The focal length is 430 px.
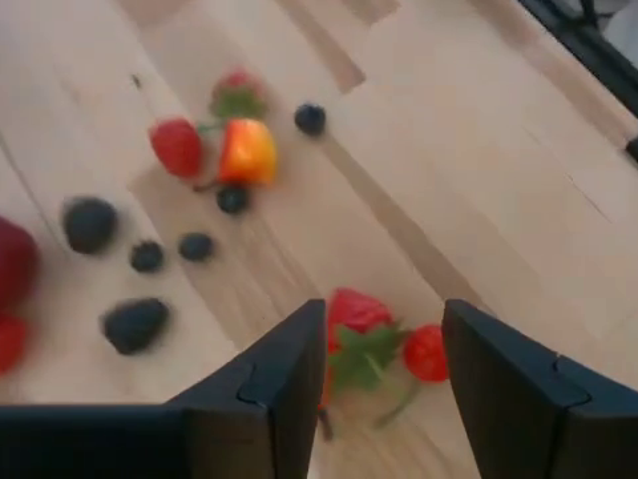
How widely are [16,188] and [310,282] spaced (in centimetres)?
15.9

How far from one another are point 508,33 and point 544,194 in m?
0.094

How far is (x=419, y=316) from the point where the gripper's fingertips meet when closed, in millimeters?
91

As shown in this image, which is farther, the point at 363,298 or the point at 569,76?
the point at 569,76

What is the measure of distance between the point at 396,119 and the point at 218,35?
0.110 meters

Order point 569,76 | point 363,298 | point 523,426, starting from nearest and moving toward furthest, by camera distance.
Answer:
point 523,426
point 363,298
point 569,76

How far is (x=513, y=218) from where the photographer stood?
0.201m

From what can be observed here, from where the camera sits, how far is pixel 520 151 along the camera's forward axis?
0.687 ft

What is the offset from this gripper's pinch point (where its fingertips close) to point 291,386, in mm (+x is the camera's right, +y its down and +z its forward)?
(-23, 2, -42)

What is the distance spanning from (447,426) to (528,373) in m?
0.132

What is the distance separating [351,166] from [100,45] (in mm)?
157

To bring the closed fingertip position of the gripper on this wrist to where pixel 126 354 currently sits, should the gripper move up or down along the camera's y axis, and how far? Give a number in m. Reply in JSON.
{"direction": "down", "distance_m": 0.029}

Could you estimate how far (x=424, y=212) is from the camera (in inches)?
8.11

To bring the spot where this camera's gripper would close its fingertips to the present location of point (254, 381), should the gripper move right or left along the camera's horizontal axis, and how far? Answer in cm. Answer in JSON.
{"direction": "left", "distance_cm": 2.8}

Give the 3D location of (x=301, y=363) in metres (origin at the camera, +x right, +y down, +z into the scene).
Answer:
(-0.003, 0.021, 0.072)

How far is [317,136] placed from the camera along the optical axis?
22.2cm

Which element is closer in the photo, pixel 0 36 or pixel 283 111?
pixel 283 111

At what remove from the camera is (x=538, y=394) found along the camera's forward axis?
0.061m

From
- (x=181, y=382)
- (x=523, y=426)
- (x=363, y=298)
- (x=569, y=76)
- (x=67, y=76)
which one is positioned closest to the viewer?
(x=523, y=426)

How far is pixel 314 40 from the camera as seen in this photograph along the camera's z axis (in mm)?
236

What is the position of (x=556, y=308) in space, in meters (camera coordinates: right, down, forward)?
(0.109, 0.031, 0.189)

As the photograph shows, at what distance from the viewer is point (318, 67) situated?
232mm

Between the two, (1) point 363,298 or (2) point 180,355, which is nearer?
(1) point 363,298

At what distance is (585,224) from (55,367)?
257 millimetres

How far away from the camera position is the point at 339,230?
20.7 cm

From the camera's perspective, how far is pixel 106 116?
0.235 metres

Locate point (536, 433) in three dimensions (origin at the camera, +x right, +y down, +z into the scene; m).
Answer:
(0.033, 0.029, 0.061)
